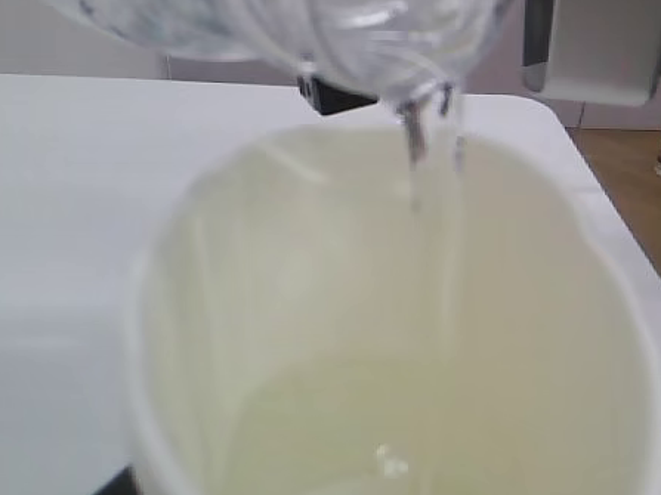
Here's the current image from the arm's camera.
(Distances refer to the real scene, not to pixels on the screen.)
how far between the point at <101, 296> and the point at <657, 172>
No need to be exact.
1795 millimeters
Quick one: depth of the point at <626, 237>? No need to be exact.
362 millimeters
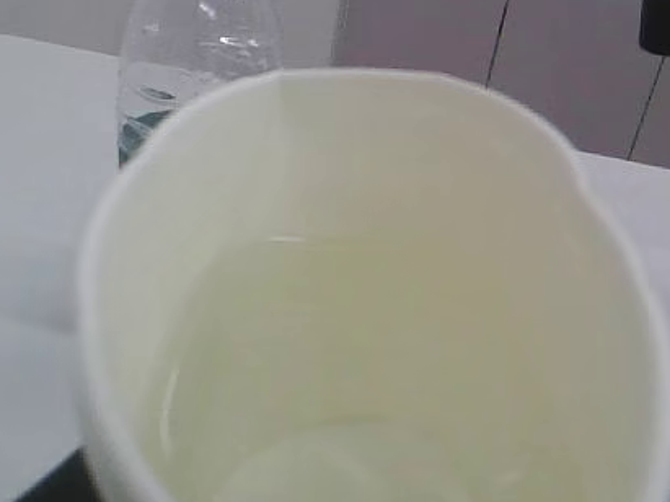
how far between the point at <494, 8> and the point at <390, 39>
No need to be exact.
260 millimeters
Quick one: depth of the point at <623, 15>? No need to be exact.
1814 millimeters
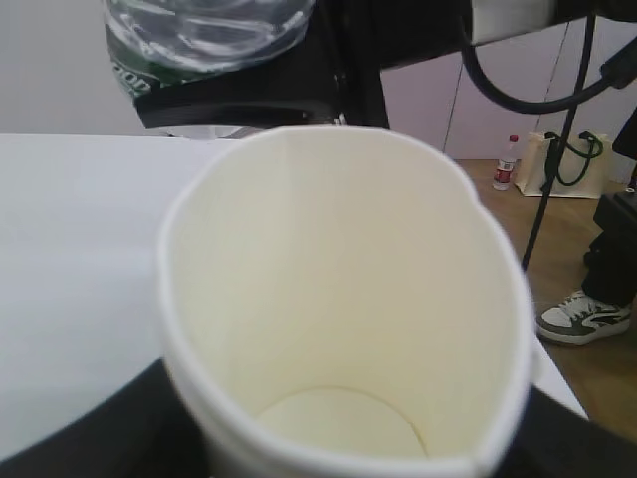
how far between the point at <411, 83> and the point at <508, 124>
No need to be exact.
439 millimeters
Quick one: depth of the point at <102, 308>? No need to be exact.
283 millimeters
